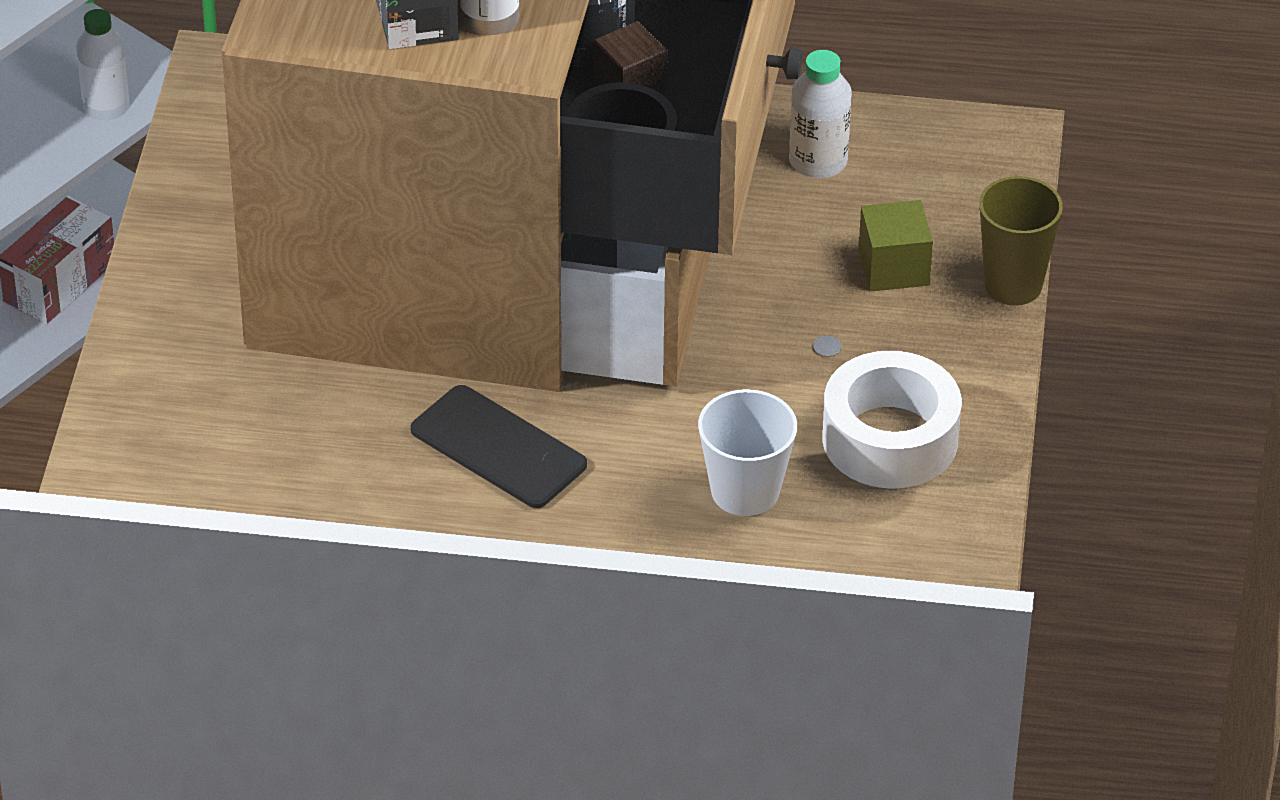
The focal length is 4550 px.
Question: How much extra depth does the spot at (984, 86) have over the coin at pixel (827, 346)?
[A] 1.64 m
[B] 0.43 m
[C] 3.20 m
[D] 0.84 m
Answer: A

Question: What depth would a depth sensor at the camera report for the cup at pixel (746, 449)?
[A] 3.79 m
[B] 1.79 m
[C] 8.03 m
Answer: A

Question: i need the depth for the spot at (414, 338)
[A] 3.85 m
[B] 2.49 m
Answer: A

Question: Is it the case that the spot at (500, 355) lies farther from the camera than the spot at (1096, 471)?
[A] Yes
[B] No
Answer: B

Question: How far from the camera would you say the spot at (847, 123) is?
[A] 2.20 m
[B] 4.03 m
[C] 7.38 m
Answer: B

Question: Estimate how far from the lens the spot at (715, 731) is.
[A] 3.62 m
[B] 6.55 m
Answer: A

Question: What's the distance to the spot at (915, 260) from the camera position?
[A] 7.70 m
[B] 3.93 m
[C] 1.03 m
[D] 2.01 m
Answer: B

